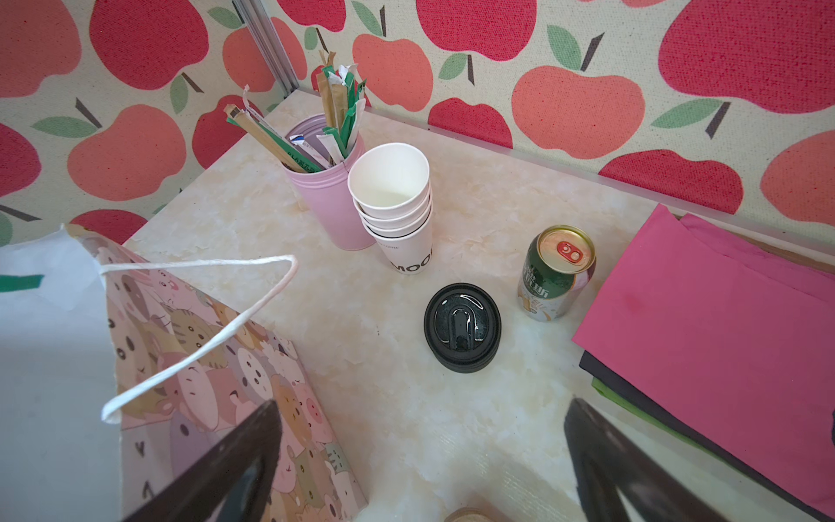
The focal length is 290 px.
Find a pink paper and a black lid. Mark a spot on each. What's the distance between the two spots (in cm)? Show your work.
Pink paper: pixel (720, 339), depth ≈ 28.7 cm
Black lid: pixel (462, 319), depth ≈ 32.6 cm
Difference across the image ≈ 24.8 cm
Depth difference = 32.6 − 28.7 = 3.9 cm
Straight-line distance = √(difference across the image² + depth difference²) = √(24.8² + 3.9²) = 25.1 cm
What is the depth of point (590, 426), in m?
0.078
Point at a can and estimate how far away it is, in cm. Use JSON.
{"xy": [561, 259], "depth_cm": 28.6}
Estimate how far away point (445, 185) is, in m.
0.504
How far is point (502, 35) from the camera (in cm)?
42.5
